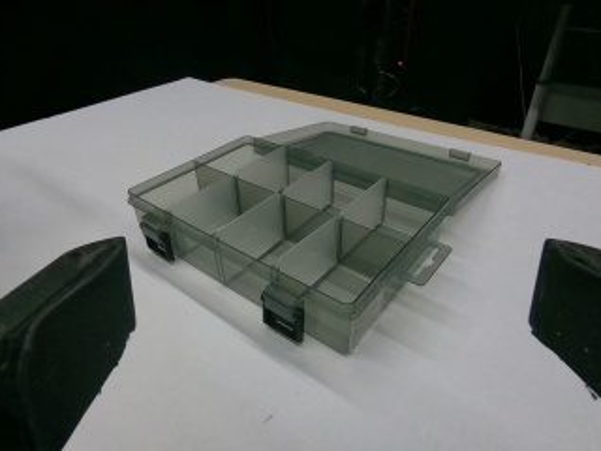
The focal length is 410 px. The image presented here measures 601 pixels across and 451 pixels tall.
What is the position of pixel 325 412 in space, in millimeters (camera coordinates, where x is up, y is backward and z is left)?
(-91, -199, -12)

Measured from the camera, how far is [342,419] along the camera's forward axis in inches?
7.68

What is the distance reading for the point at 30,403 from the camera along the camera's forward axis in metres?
0.053

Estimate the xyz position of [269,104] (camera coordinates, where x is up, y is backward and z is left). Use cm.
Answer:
(17.2, -57.9, 4.4)

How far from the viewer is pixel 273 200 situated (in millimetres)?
282

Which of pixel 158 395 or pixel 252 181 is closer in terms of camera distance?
pixel 158 395

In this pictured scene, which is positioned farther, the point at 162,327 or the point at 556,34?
the point at 556,34

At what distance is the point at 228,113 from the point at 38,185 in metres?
0.248

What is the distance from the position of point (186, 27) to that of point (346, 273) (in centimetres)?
113.8

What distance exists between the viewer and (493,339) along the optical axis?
0.234 m

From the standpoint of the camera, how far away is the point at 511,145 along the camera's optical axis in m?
0.470

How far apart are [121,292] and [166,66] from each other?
1.215m

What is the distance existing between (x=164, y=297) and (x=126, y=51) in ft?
3.192

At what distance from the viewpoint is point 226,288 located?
271 mm

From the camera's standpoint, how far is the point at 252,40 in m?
1.457

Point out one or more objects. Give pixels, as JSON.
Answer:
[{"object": "clear grey compartment box", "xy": [301, 230]}]

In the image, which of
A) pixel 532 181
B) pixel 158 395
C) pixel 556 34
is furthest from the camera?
pixel 556 34

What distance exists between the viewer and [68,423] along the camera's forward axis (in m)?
0.061
